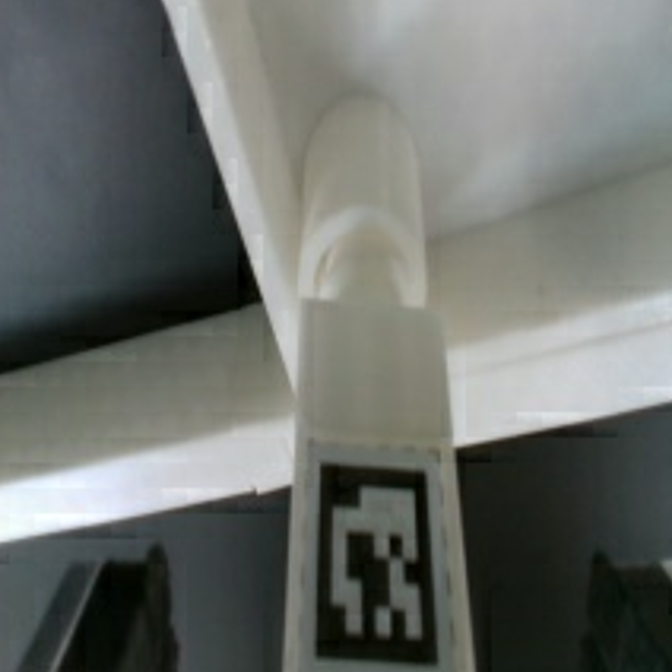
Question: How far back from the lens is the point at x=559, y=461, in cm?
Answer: 21.2 centimetres

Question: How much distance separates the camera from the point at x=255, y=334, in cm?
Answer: 17.4 centimetres

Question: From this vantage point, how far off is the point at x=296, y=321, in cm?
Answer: 13.3 centimetres

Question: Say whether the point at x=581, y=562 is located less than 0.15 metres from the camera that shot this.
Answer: no

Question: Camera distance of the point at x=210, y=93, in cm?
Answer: 10.7 centimetres

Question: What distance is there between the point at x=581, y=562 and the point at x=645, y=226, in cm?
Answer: 14.6 centimetres

